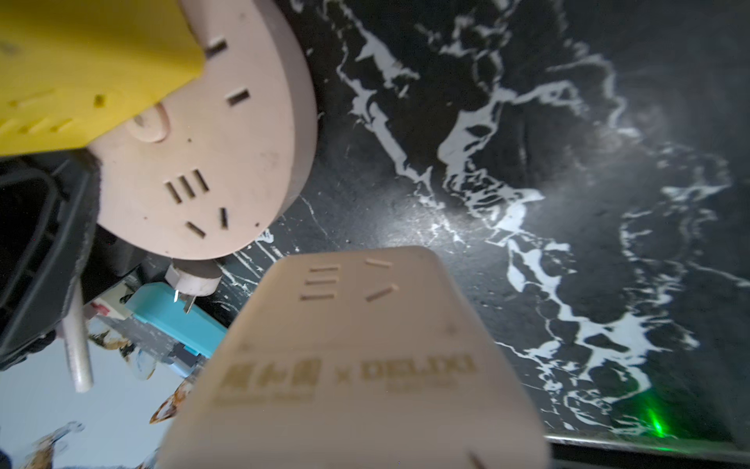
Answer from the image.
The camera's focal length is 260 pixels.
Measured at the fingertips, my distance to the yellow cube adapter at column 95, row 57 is 0.114 m.
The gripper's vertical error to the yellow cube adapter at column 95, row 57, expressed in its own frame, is 0.095 m up.
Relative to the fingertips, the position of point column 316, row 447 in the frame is lower.
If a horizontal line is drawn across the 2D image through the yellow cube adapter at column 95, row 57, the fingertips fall below it.
